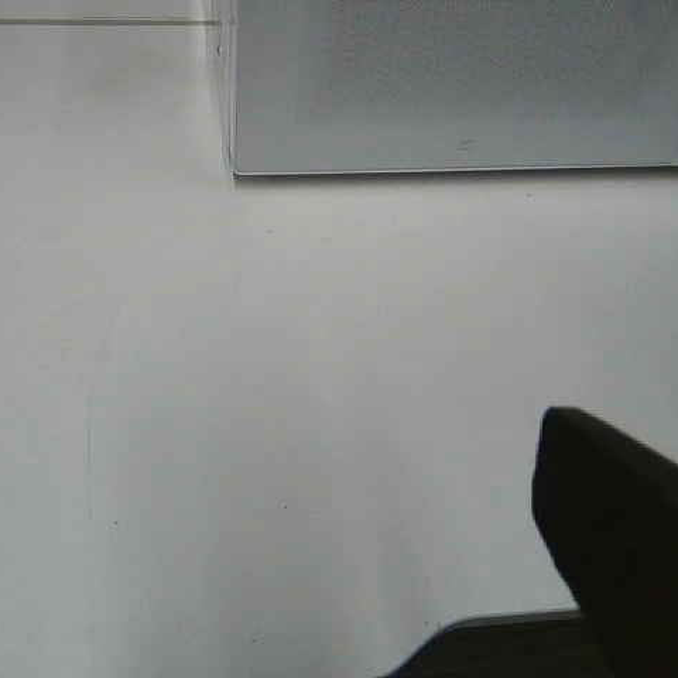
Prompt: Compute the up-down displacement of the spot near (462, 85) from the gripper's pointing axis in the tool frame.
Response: Jog 44 millimetres up.

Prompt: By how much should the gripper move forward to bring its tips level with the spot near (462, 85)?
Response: Something like 415 millimetres.

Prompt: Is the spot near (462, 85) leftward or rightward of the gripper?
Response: Going by the photo, right.

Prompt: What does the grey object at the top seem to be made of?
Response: It seems to be made of metal or hard plastic, with a finely dotted front panel.

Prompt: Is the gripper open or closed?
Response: I can't tell, because only a dark shape at the lower right is in view and it doesn't clearly show both jaws.

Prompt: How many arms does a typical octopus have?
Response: Eight arms

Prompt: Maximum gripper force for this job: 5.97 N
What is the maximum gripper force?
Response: 5.97 N

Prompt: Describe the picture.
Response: A grey box-like object with a finely dotted front sits on a scuffed white surface, with dark shapes at the lower right.

